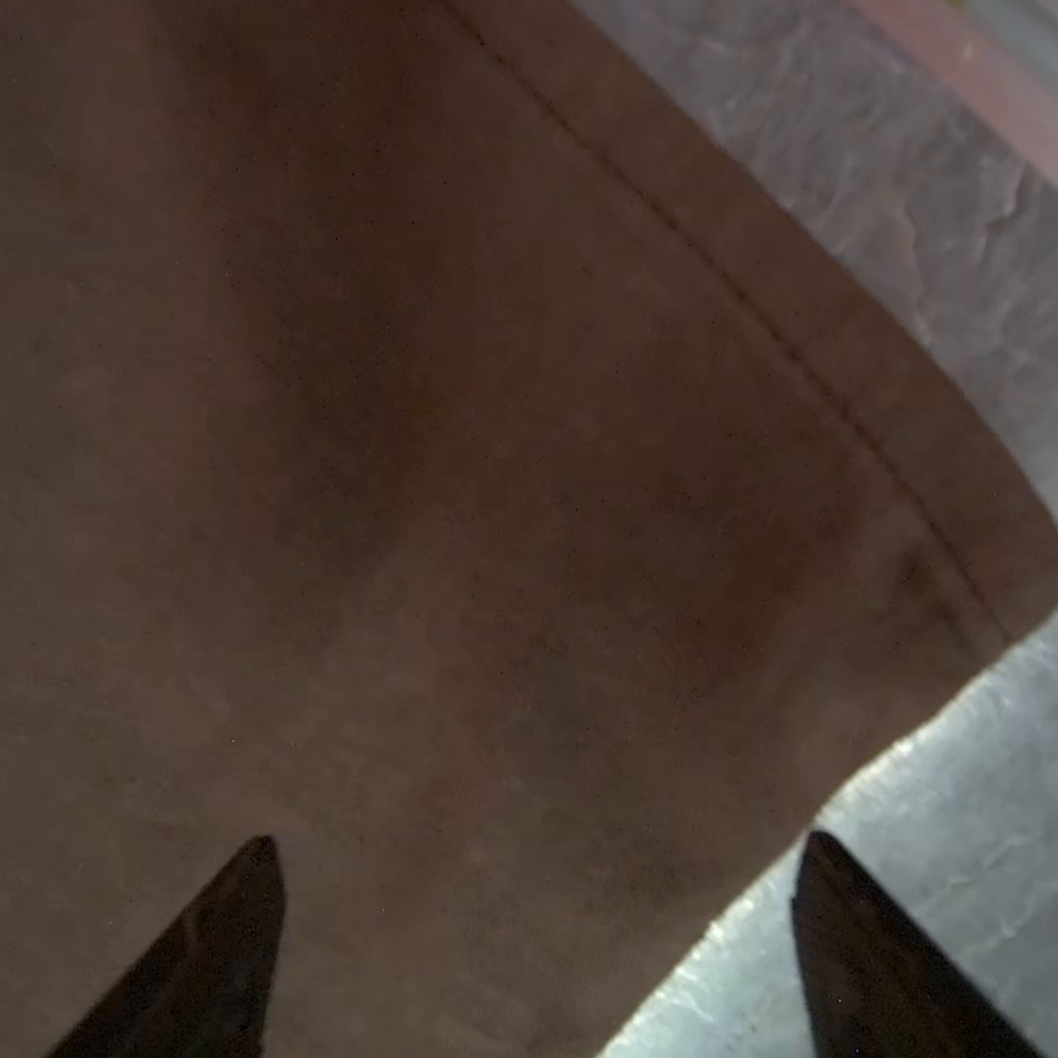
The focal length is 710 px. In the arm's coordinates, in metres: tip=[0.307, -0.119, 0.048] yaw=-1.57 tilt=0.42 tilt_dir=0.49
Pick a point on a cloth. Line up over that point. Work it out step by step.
Cloth: at (253, 428)
Going straight down, the gripper lands at: (562, 752)
Gap right in the image ≈ -0.058 m
Gap up in the image ≈ 0.056 m
Image right, in the arm's axes = (cos(yaw), sin(yaw)) = (cos(-1.57), sin(-1.57)) = (0.001, -1.000)
Image up, in the arm's axes = (-sin(yaw), cos(yaw)) = (1.000, 0.001)
Move = gap right × image right + gap up × image up = -0.058 × (0.001, -1.000) + 0.056 × (1.000, 0.001) = (0.056, 0.058) m
Goal = tip + move = (0.307, -0.119) + (0.056, 0.058) = (0.363, -0.061) m
Length of the move = √(0.056² + 0.058²) = 0.081 m
Lined up to begin with (within 0.02 m)? 0.081 ≥ 0.02, so no
